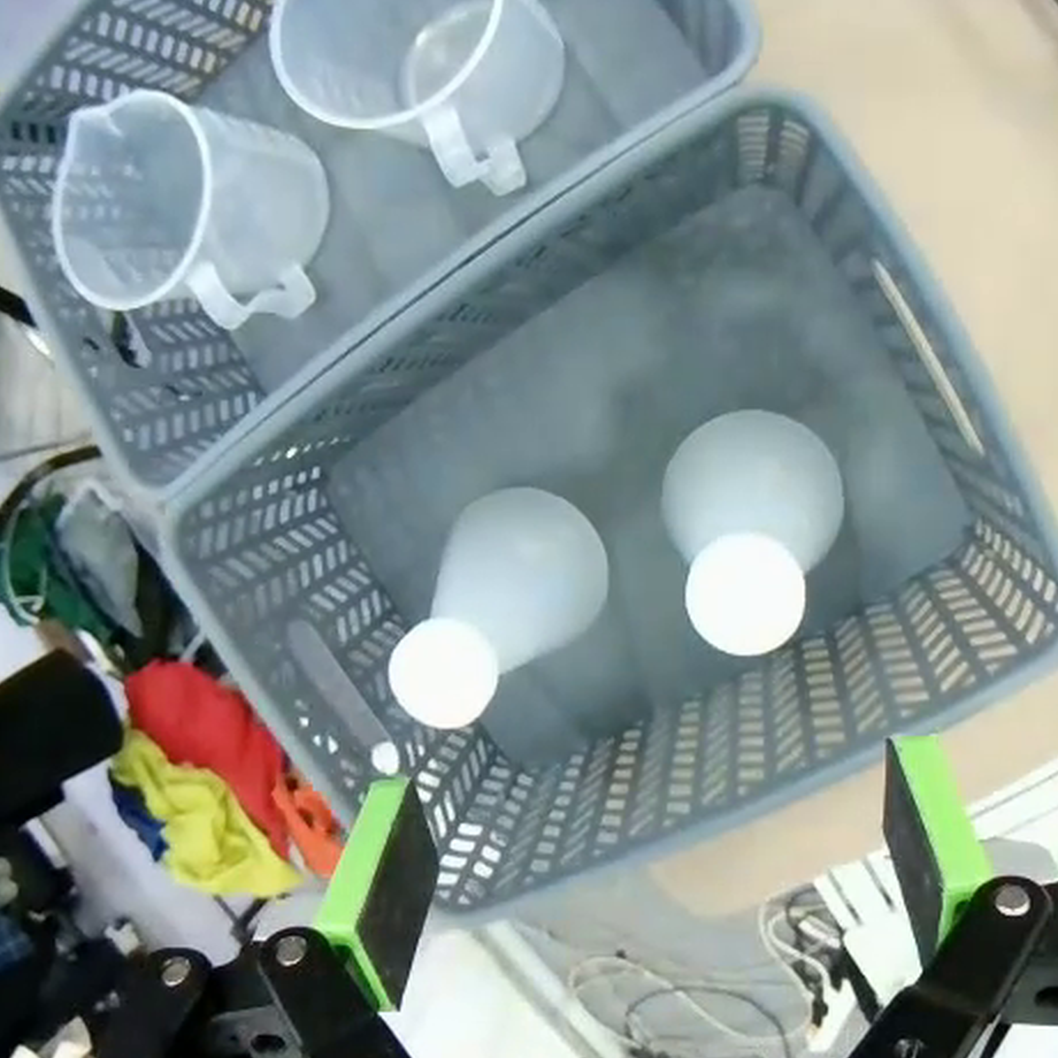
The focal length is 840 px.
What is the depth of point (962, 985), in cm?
7.6
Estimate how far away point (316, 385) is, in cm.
28.9
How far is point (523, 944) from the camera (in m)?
1.59
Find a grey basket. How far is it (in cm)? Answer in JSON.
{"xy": [633, 741], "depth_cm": 41.3}
